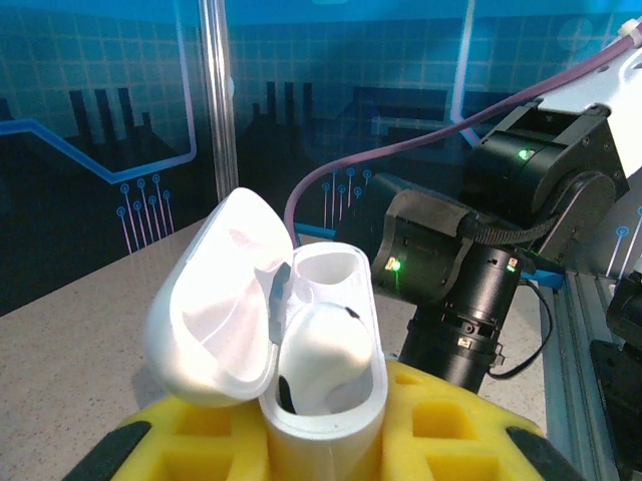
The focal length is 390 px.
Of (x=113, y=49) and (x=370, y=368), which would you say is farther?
(x=113, y=49)

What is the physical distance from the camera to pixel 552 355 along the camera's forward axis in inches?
19.97

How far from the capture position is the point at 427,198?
213 mm

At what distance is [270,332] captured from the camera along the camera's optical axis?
0.245 feet

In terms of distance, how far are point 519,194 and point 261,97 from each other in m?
0.71

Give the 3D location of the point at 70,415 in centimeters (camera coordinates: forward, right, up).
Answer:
(40.1, -26.0, -18.2)

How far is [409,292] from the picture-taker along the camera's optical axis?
0.23m

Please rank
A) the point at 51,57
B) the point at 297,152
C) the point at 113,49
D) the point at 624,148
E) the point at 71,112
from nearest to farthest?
the point at 624,148 < the point at 51,57 < the point at 71,112 < the point at 113,49 < the point at 297,152

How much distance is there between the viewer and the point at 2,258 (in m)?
0.55

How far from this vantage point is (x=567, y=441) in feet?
1.27

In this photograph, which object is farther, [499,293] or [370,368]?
[499,293]

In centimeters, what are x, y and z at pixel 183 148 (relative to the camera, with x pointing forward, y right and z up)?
(81.7, -28.9, 19.1)

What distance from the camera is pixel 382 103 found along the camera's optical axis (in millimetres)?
726

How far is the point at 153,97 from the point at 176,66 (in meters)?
0.08

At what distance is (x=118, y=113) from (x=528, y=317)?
2.423ft

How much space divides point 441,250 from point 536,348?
14.58 inches

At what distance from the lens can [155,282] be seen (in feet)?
2.13

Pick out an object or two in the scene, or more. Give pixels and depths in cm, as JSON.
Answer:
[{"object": "open case", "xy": [323, 434], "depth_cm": 6.1}]
